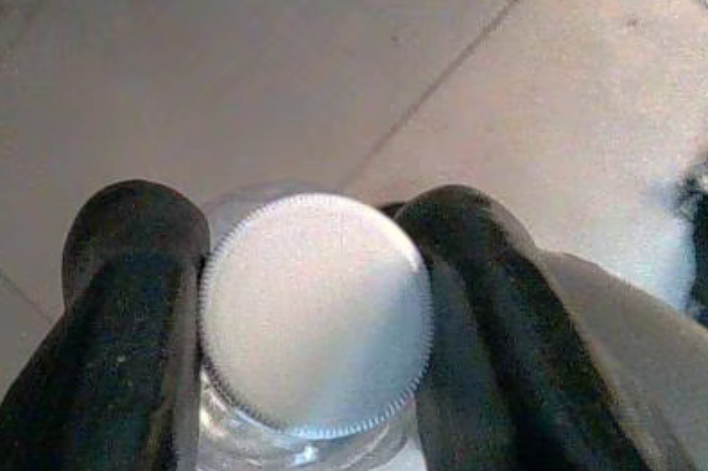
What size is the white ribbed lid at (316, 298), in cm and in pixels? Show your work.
Actual span ≈ 2.7 cm
Edge pixels: (316, 194), (316, 437)
Span in pixels = 437 - 194 = 243 px
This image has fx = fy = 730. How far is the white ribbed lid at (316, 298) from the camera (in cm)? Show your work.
Distance = focal length * actual span / span in pixels = 730 * 2.7 / 243 = 8.1 cm
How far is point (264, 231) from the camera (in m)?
0.082
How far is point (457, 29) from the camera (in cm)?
60.9
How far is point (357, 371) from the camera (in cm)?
8.2
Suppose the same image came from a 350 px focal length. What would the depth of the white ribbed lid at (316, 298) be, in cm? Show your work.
Distance = focal length * actual span / span in pixels = 350 * 2.7 / 243 = 3.9 cm
